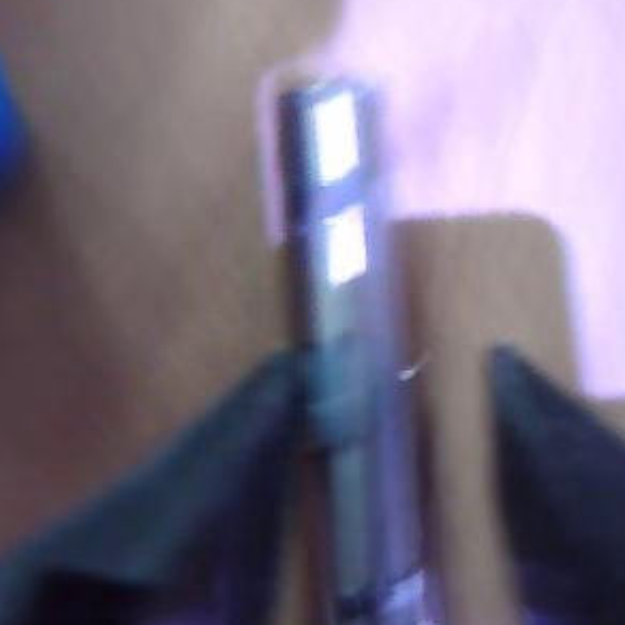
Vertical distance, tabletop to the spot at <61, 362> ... 0 millimetres
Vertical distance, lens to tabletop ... 155 millimetres
